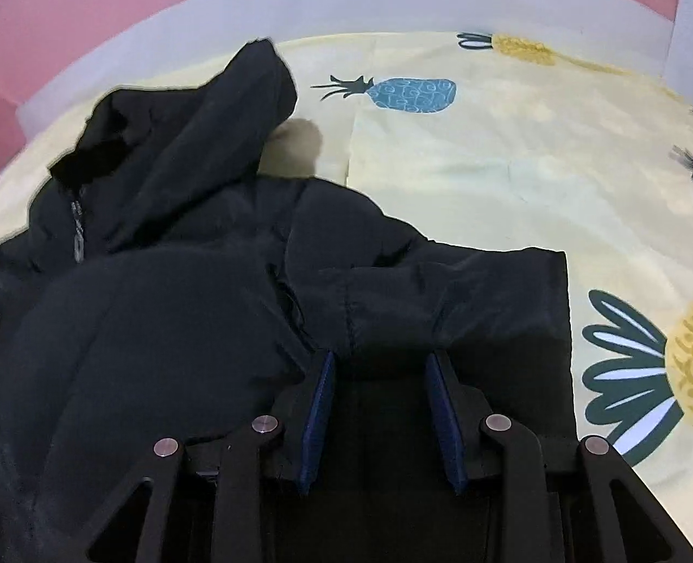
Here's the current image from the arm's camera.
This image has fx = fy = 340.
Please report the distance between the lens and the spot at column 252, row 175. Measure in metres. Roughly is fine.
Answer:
0.18
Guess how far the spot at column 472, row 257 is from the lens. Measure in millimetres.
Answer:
140
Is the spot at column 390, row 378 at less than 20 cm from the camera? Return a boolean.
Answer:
true
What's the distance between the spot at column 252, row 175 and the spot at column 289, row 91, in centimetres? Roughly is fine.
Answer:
7
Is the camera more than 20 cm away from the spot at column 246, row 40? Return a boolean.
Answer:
true
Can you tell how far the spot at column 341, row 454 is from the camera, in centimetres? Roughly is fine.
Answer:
10
